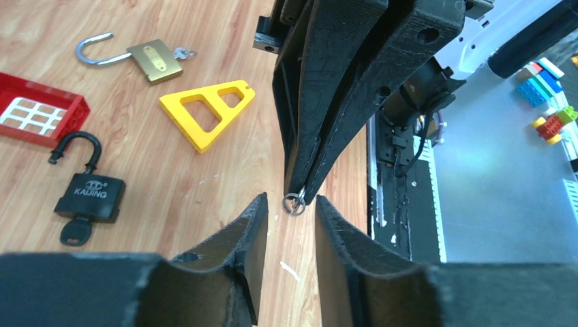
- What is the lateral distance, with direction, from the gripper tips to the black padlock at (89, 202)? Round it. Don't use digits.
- left by twenty-two centimetres
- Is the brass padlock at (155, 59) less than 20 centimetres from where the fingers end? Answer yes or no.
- no
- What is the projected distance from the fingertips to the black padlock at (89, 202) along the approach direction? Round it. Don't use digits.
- nine centimetres
